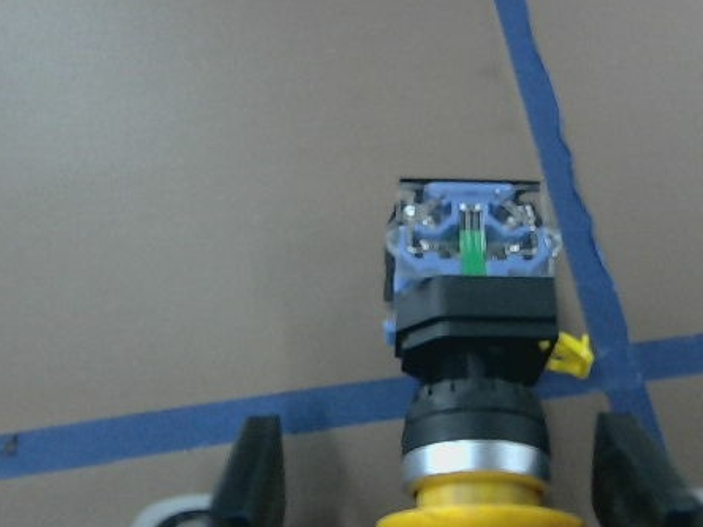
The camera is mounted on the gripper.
Prompt: Distance to the surface at <654, 119> exceeds distance to the surface at <254, 481> by how much (cm)?
Response: 7.8 centimeters.

Prompt: I want to know how far the surface at <64, 198> is from the surface at <654, 119>. (in cm)
Response: 16.2 centimeters.

Prompt: If I'm looking through this camera, how far away is the surface at <182, 407> (cm)?
Response: 16.9 centimeters.

